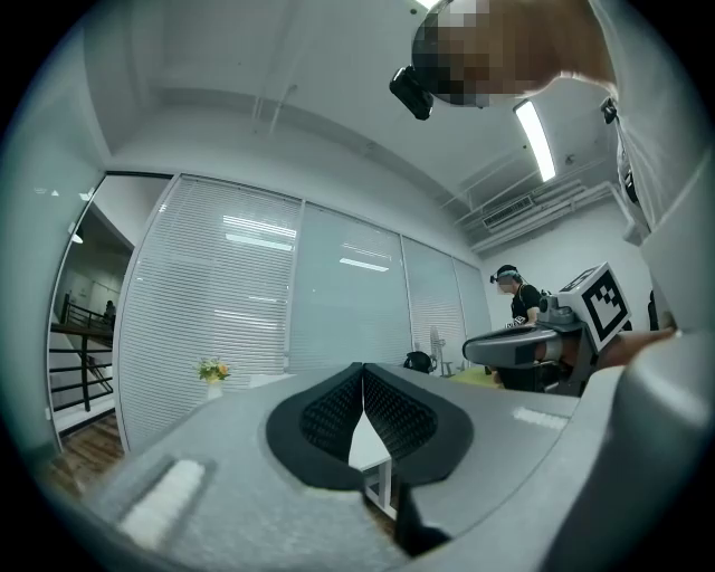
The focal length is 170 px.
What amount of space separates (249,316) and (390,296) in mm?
1097

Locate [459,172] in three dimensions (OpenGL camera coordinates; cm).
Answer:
(142.8, 158.6, -192.8)

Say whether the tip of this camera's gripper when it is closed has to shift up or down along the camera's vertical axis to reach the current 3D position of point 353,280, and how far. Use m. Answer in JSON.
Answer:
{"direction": "up", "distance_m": 0.078}

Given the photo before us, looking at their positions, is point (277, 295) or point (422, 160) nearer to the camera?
point (277, 295)

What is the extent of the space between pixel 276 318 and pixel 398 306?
3.287 ft

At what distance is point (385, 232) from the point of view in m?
1.68

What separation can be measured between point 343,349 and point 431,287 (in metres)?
1.23

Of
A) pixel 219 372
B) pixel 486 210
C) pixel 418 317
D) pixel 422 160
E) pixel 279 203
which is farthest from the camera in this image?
pixel 486 210

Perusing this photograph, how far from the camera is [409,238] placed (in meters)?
1.86

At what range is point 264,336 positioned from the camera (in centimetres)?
90.7

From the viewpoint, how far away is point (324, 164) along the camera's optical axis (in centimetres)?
153.1

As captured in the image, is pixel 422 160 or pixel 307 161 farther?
pixel 422 160

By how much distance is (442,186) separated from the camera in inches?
85.12

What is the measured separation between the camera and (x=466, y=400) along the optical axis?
2.08 inches

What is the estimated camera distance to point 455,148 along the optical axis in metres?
1.62

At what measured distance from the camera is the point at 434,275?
190.8cm

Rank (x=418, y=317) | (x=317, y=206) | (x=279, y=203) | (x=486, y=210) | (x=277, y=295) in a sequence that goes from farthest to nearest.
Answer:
(x=486, y=210) > (x=418, y=317) > (x=317, y=206) > (x=279, y=203) > (x=277, y=295)

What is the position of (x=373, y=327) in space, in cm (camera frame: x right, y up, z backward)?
(11.5, -34.4, -129.4)

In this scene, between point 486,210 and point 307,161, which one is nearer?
point 307,161

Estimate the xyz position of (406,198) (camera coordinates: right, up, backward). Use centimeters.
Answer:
(64.0, 117.0, -210.7)

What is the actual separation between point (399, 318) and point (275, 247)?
1152mm

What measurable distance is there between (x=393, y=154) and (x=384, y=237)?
1338 millimetres

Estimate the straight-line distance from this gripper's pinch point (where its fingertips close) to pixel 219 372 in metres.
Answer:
0.87

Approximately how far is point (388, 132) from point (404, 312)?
1.99 meters

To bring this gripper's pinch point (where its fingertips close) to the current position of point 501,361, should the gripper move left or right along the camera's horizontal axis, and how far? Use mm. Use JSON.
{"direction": "right", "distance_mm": 144}

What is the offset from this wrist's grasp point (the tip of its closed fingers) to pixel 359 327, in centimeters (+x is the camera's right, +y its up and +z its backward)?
(-0.7, -27.4, -112.5)

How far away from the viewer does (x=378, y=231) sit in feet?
5.36
